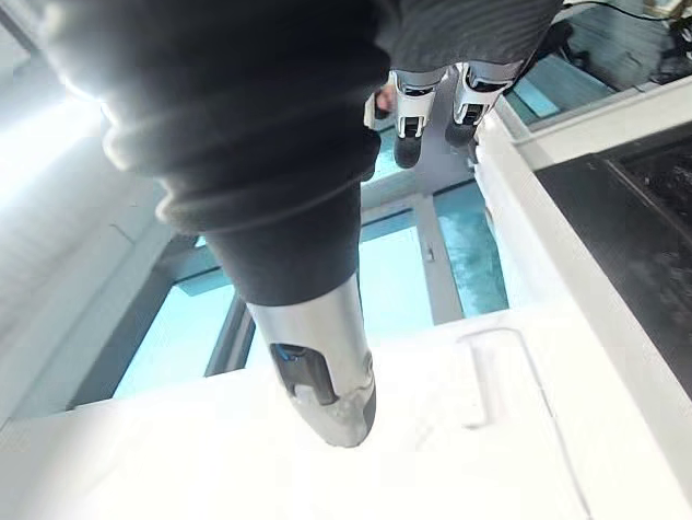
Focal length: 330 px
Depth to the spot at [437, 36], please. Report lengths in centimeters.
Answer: Roughly 9 cm from the viewpoint.
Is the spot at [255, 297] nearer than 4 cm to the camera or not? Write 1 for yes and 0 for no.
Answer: 0
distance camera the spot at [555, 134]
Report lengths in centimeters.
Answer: I'd estimate 77 cm.
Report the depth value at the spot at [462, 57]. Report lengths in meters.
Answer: Estimated at 0.09 m.
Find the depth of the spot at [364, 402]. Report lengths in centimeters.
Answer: 8 cm from the camera.
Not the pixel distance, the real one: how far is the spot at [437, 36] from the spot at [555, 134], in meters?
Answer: It's about 0.85 m.
